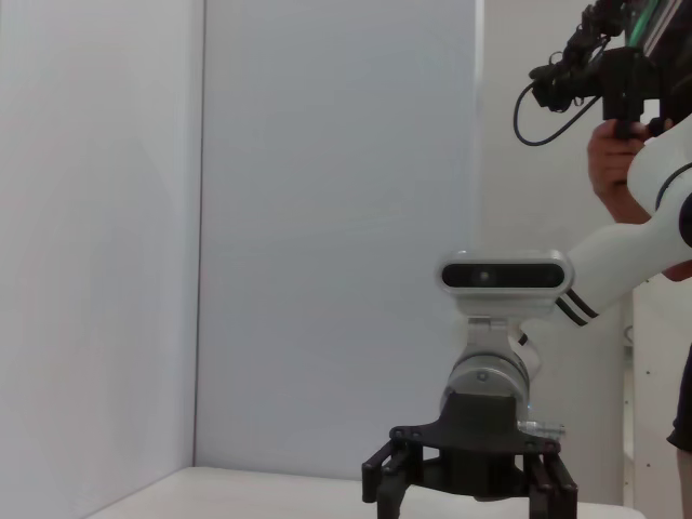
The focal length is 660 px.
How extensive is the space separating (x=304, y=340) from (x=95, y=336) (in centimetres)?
27.1

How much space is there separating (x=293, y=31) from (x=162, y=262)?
34.7 cm

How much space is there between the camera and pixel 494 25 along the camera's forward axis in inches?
68.24

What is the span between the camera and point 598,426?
1665 mm

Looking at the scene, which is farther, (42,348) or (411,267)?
(411,267)

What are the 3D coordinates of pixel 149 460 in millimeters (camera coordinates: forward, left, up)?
(813, 231, -242)

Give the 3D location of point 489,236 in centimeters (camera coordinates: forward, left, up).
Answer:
(173.3, -39.5, 7.0)

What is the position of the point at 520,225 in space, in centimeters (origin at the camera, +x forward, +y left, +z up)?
(171.6, -47.2, 9.7)

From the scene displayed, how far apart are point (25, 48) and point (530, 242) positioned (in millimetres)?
1365

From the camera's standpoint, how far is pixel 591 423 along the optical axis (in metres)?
1.670

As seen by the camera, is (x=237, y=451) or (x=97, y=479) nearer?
(x=97, y=479)

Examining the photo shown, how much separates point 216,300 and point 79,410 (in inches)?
10.30

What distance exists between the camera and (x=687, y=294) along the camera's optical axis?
63.19 inches

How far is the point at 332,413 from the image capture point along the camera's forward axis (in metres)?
0.861

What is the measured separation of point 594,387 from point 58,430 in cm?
139.0

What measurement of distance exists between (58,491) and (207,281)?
0.333 m

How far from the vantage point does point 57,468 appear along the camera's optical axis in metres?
0.652

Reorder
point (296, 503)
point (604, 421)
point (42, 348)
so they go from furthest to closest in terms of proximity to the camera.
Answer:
point (604, 421) → point (296, 503) → point (42, 348)

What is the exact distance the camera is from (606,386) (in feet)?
5.495

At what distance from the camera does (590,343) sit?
1.690 metres

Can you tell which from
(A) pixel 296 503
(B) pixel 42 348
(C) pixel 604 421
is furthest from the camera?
(C) pixel 604 421

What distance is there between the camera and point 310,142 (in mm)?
869

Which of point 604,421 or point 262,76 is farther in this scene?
point 604,421
